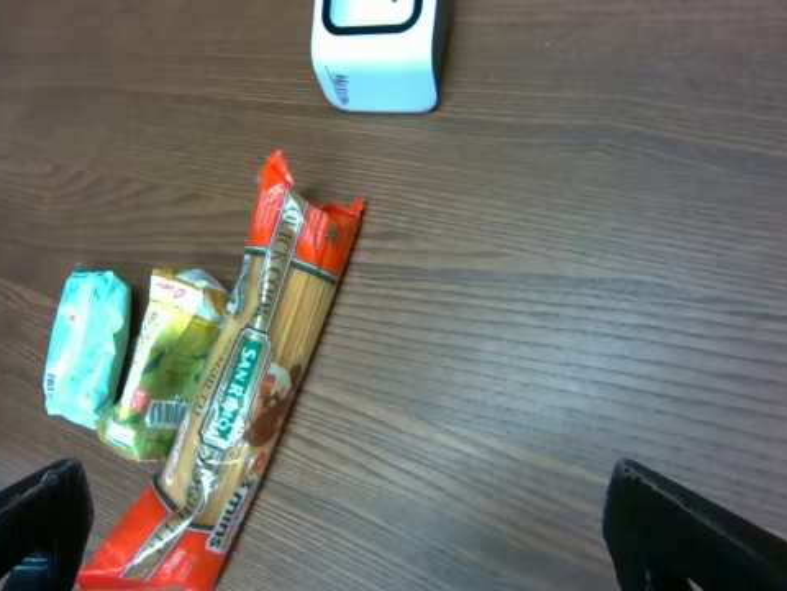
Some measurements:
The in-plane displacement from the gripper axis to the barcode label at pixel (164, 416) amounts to 5.1 in to the left and 6.4 in down.
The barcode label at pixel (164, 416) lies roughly 12.3 in from the fingertips.
